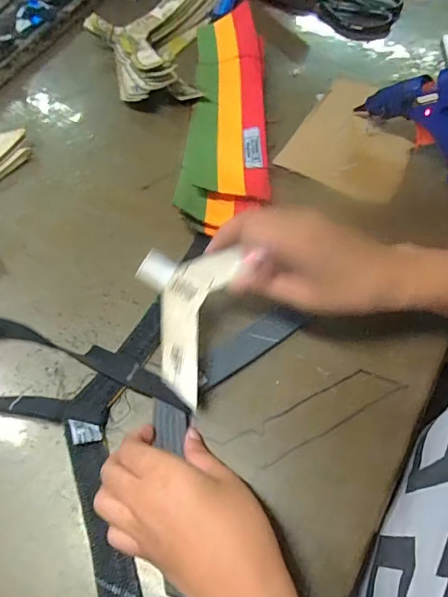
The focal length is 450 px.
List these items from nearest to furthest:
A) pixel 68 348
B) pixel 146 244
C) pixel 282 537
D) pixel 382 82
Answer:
pixel 282 537
pixel 68 348
pixel 146 244
pixel 382 82

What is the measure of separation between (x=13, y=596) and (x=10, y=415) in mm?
123

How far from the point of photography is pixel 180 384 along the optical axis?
33.2cm

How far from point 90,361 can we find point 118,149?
0.257m

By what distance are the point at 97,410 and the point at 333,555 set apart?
0.198m

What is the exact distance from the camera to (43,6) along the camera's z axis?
25.59 inches

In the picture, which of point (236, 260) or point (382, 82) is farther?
point (382, 82)

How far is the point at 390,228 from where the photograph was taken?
0.457 m

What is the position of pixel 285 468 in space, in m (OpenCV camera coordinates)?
(0.045, 0.124, 0.328)

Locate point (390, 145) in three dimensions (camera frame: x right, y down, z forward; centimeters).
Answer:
(18.0, -16.6, 49.0)

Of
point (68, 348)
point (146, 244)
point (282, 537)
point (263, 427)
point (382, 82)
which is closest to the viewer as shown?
point (282, 537)

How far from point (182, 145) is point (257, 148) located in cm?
8.3

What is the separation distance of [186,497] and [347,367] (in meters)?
0.173

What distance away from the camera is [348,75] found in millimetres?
553

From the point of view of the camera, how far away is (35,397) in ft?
1.188

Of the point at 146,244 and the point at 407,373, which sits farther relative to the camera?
the point at 146,244

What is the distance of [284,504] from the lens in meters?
0.316

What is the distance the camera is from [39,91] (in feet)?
1.858

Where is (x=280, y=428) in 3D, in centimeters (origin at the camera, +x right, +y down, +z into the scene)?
(4.3, 10.0, 34.6)

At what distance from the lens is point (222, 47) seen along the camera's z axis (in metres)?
0.551

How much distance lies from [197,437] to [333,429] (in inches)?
4.06

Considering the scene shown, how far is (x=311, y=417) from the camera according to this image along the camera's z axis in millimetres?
349

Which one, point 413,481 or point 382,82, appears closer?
point 413,481
